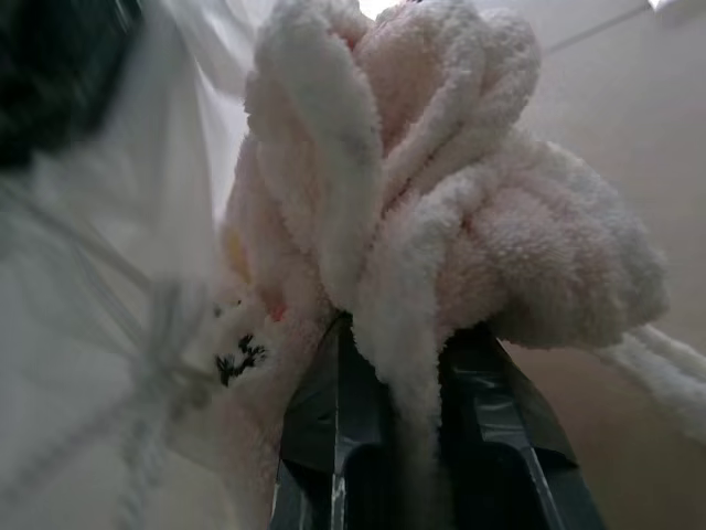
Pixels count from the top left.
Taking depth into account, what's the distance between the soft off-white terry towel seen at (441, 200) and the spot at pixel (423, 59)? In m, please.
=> 0.025 m
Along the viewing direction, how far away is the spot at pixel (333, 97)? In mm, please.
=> 66 mm
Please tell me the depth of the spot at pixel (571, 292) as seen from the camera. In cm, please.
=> 6.3 cm
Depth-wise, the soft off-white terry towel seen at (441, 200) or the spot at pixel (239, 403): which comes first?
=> the soft off-white terry towel seen at (441, 200)
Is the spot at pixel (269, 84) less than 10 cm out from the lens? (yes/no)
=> yes
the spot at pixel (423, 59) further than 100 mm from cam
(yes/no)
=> no
